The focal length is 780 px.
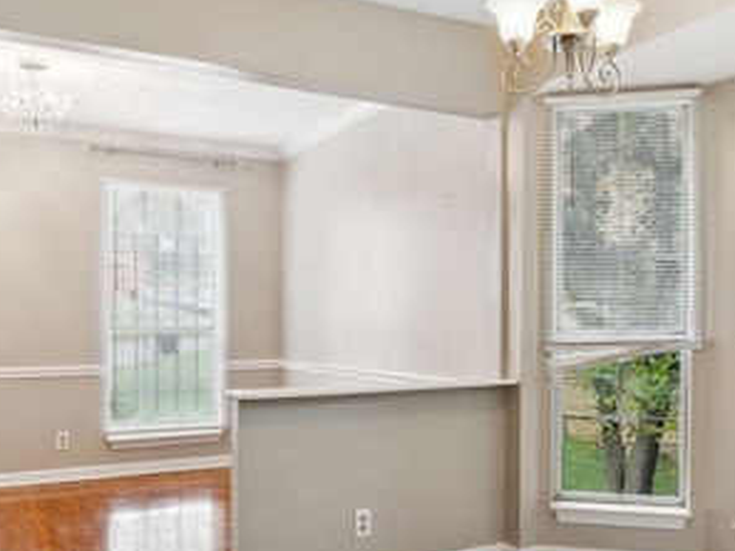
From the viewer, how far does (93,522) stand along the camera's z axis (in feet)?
15.8

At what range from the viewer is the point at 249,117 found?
584 cm

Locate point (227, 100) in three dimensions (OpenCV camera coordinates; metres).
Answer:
(-0.91, -1.16, 5.38)

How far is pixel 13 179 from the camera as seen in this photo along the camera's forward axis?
238 inches

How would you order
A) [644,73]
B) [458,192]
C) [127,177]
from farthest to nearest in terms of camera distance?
[127,177], [458,192], [644,73]

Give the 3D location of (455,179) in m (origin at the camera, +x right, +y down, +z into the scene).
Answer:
(0.52, -0.54, 4.47)

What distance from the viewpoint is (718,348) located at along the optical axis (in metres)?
3.57

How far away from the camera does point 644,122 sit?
3794 millimetres

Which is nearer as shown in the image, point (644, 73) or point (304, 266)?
point (644, 73)

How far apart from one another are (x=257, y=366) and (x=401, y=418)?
129 inches

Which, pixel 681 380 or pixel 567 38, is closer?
pixel 567 38

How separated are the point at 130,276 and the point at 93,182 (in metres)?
0.78

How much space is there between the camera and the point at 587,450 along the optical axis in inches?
152

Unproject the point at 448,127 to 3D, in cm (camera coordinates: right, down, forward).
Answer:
(48, -85, 454)

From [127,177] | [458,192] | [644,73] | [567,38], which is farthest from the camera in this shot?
[127,177]

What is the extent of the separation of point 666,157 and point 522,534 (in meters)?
2.01

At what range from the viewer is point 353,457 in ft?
11.9

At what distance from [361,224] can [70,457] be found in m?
2.89

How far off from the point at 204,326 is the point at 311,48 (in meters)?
3.64

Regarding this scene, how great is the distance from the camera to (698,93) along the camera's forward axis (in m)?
3.67

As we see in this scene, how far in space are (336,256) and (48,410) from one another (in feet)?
8.10

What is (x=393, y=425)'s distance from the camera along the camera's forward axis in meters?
3.71

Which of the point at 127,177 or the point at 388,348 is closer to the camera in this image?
the point at 388,348
